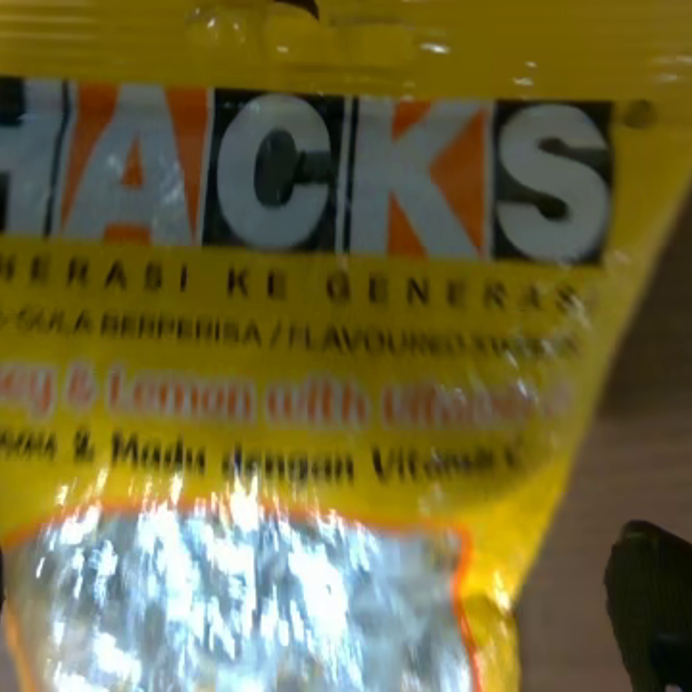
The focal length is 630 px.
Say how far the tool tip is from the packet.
5.3 centimeters.
